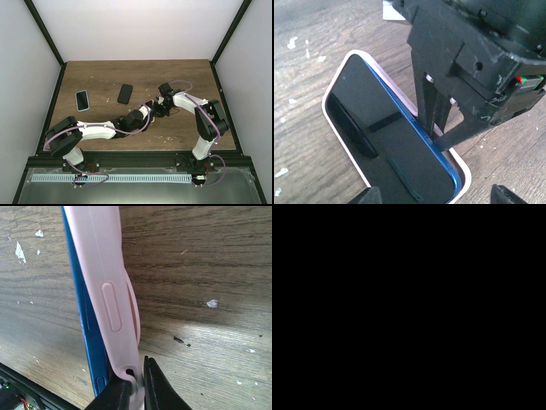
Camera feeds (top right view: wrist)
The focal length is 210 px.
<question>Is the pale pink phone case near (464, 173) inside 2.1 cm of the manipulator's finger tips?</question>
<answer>no</answer>
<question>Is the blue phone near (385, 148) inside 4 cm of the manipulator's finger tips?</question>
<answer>no</answer>
